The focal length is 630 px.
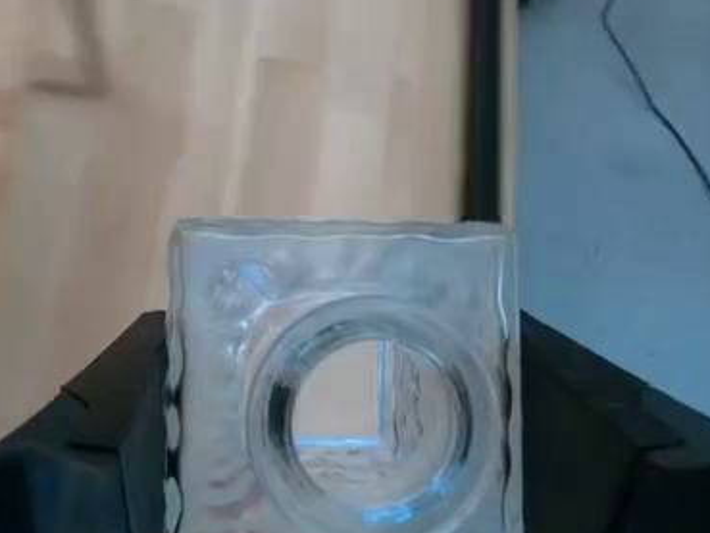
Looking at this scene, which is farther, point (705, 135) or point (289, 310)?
point (705, 135)

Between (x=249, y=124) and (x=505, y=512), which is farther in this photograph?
(x=249, y=124)

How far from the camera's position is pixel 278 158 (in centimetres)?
41.4

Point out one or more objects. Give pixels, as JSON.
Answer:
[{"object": "clear square-bodied vase", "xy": [341, 408]}]

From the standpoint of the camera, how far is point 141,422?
0.243 ft

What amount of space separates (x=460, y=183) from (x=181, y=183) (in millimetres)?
189

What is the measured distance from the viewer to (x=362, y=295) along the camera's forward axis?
100 millimetres

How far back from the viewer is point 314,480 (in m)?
0.097

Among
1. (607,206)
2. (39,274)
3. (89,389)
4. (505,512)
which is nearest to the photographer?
(89,389)

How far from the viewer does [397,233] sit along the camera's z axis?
10.1 centimetres

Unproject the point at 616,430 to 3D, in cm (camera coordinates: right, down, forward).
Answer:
(2.8, 1.7, 7.2)

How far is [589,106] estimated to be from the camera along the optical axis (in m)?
1.523

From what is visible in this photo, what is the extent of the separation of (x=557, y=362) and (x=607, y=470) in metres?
0.017

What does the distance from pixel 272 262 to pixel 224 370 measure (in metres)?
0.018

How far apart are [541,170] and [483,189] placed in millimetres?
1070

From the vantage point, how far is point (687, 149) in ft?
5.140

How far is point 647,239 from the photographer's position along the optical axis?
1476mm

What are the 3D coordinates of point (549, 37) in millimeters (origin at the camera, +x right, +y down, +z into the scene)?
(453, -543, 1541)
